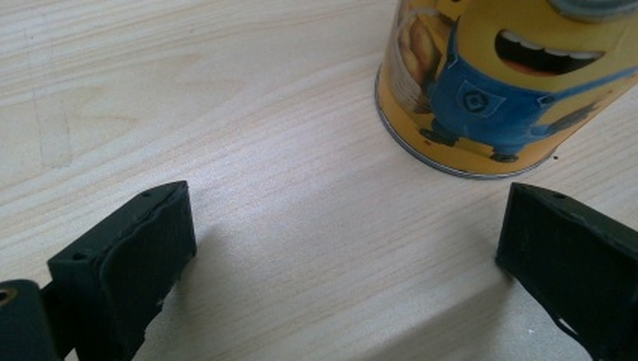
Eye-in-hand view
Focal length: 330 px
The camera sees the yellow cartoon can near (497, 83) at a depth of 7.3 cm.
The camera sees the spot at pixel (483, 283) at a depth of 9.4 cm.
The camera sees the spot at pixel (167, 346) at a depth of 8.6 cm.
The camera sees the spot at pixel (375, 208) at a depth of 10.4 cm.
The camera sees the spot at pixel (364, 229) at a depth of 10.1 cm.
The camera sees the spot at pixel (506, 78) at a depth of 7.1 cm.
